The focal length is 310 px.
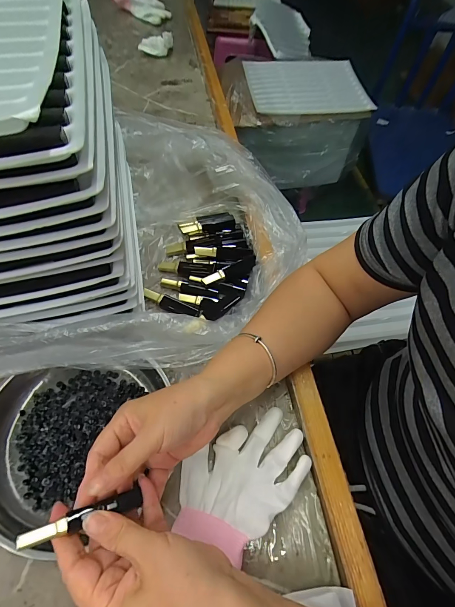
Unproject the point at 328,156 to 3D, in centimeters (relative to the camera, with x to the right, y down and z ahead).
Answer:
(38.9, -56.6, 120.6)

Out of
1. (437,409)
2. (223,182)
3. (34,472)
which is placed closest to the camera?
(437,409)

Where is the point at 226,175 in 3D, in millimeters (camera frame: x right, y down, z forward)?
(-1, -188, 458)

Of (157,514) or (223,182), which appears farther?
(223,182)

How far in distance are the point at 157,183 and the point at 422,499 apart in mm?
535

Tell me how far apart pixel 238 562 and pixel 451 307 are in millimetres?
284

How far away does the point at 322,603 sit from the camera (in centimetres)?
26.3

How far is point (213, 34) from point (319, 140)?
2.096 ft

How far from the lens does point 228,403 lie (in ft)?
0.943

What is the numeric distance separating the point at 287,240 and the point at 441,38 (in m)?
1.945

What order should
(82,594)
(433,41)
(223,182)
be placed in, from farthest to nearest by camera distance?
(433,41) > (223,182) > (82,594)

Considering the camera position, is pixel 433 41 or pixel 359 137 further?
pixel 433 41

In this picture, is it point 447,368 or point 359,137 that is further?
point 359,137

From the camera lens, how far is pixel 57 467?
0.329 meters

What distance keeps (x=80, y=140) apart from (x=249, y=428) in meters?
0.319

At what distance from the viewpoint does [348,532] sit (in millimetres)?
294

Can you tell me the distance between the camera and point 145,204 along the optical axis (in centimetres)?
50.8

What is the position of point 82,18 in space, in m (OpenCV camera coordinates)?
(-0.154, -0.304, 0.332)

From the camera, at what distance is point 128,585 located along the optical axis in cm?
20.5

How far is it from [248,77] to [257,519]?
132.8cm

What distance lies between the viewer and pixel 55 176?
21.9cm

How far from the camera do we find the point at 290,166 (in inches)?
47.31

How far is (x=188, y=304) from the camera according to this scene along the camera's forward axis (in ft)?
1.397
